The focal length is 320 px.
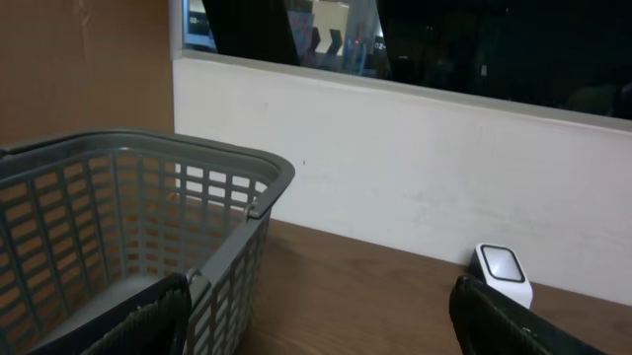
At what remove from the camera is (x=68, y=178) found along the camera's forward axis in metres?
0.399

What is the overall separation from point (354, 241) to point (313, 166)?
20.7cm

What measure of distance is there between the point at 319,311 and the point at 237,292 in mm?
264

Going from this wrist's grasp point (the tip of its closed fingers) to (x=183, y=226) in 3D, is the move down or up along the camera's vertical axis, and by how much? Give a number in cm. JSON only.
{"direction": "down", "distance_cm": 3.9}

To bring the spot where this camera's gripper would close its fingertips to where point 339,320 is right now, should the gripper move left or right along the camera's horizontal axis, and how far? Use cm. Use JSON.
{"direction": "right", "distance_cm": 3.6}

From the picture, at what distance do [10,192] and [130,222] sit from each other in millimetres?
165

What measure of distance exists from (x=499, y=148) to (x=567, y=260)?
30.1cm

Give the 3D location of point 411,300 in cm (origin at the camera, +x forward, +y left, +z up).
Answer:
(61.2, -17.8, -23.5)

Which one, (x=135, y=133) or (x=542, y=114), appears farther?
(x=542, y=114)

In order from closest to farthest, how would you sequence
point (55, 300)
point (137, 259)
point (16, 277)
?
1. point (16, 277)
2. point (55, 300)
3. point (137, 259)

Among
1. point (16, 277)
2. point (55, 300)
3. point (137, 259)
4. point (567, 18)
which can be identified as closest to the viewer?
point (16, 277)

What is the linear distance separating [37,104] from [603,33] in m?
0.975

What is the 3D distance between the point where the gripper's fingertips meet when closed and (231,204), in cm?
37.1

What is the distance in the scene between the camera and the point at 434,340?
52.9 centimetres

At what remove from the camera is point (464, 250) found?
74.3 centimetres

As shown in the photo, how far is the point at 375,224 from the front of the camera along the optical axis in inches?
30.49

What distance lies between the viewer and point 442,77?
2.230 ft

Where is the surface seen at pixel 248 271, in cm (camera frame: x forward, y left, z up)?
(35.3, 7.7, -10.3)

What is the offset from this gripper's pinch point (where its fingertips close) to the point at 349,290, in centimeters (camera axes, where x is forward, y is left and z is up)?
(52.0, -6.0, -18.2)

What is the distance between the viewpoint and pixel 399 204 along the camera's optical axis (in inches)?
29.37

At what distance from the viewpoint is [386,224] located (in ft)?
2.520

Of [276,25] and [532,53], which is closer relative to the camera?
[532,53]

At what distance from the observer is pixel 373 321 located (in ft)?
1.804

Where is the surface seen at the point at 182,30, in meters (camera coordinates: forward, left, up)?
(0.757, 0.324, 0.352)

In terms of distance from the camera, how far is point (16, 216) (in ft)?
1.147

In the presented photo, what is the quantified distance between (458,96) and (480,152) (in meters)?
0.127

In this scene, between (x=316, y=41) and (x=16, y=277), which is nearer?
(x=16, y=277)
